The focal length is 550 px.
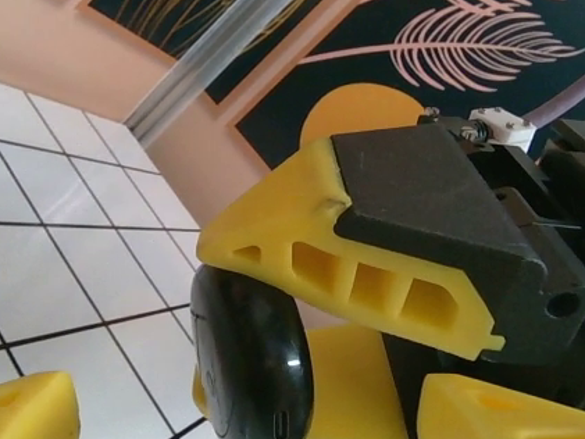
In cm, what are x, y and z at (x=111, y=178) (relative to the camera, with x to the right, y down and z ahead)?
(-20.5, -4.6, 60.6)

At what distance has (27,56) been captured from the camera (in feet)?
1.922

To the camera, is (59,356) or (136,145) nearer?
(59,356)

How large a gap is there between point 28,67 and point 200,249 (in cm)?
58.1

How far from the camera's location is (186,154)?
0.818 metres

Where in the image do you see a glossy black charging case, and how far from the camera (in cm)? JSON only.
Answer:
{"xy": [250, 363], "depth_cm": 11.3}

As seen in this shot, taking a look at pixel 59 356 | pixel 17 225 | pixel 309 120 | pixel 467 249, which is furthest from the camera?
pixel 309 120

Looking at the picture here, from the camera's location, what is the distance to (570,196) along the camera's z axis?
0.424 feet

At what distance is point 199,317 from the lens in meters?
0.129

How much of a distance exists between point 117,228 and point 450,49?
0.472 meters

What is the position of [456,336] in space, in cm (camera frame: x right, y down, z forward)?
(3.2, 2.3, 11.1)

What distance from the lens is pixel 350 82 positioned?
29.53 inches

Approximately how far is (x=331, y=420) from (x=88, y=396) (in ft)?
0.834

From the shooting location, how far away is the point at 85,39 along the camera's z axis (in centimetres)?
62.6

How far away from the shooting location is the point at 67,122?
612 millimetres

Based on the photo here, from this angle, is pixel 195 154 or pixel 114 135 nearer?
pixel 114 135

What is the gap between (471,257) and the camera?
102 millimetres
